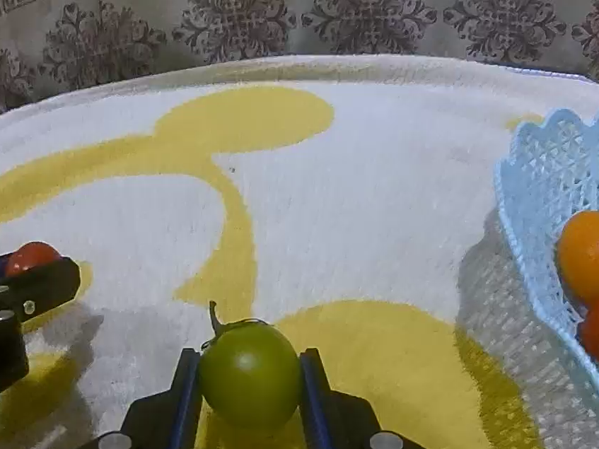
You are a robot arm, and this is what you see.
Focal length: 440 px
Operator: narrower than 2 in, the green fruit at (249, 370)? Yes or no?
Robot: Yes
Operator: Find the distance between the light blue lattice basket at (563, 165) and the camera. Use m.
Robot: Estimated at 0.169 m.
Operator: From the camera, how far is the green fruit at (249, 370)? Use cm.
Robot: Roughly 10.5 cm.
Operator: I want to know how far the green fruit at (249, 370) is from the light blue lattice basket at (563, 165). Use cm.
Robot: Estimated: 18.2 cm.
